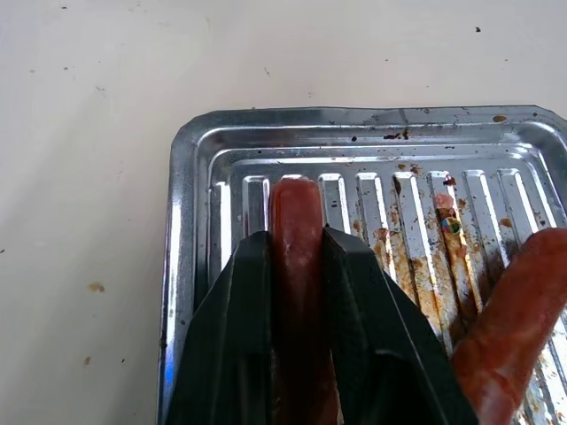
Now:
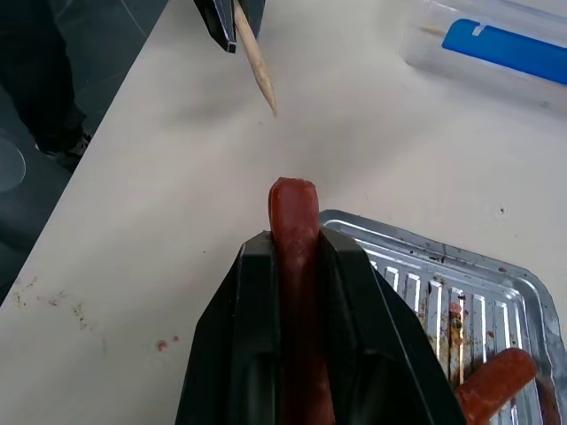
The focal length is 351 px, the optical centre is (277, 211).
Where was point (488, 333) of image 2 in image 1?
[502, 222]
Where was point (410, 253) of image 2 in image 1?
[353, 141]
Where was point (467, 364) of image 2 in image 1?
[482, 281]
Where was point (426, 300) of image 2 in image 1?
[397, 206]
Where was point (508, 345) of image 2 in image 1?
[534, 229]
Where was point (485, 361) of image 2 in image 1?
[506, 266]
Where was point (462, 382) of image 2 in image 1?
[480, 309]
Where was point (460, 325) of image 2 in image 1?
[457, 226]
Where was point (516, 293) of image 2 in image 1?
[528, 147]
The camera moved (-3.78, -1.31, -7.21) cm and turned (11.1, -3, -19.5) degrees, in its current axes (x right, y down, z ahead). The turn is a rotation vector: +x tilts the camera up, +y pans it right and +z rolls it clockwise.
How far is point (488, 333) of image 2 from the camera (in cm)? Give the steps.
Match in image 1: (502, 222)
Lens distortion: small
Without the rotation = (502, 222) rotated by (-11.1, 3, 19.5) degrees = (510, 377)
Shift in y = 377 - 333 = 44 px
Pixels from centre = 377 - 211 = 166 px
Depth = (focal length · move down - pixels from centre · move ahead) / shift = (351 · (-1.31) - 166 · (-7.21)) / 44 = (-459.81 - (-1196.86)) / 44 = 737.05 / 44 = 16.8 cm
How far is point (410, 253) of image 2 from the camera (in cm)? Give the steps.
Match in image 1: (353, 141)
Lens distortion: small
Without the rotation = (353, 141) rotated by (-11.1, 3, 19.5) degrees = (379, 241)
Shift in x = 379 - 410 = -31 px
Pixels from centre = 379 - 277 = 102 px
Depth = (focal length · move right - pixels from centre · move ahead) / shift = (351 · (-3.78) - 102 · (-7.21)) / (-31) = (-1326.78 - (-735.42)) / (-31) = -591.36 / (-31) = 19.1 cm
